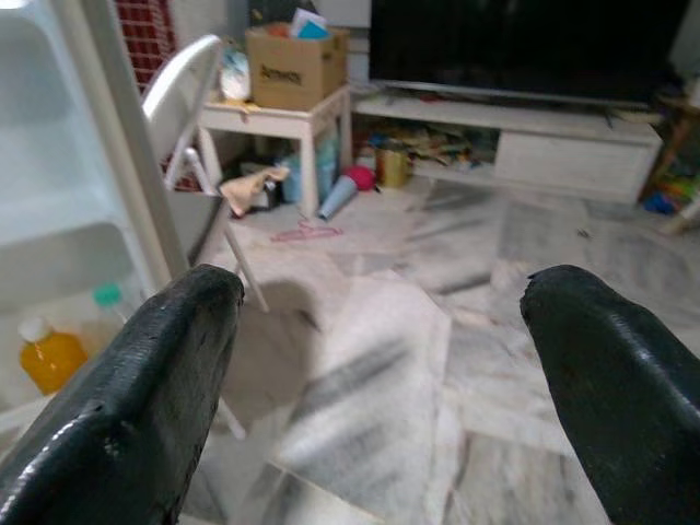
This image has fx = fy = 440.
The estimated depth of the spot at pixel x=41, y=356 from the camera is 53.9 cm.
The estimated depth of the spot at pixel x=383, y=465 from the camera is 89.9 cm.
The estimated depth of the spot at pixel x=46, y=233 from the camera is 46.0 cm.
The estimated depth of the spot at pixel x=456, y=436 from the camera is 94.7 cm.
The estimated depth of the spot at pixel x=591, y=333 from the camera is 7.7 cm.
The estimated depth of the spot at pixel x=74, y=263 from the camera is 53.0 cm.
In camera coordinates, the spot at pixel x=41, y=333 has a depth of 53.2 cm.
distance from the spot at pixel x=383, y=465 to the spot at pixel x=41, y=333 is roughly 65.7 cm
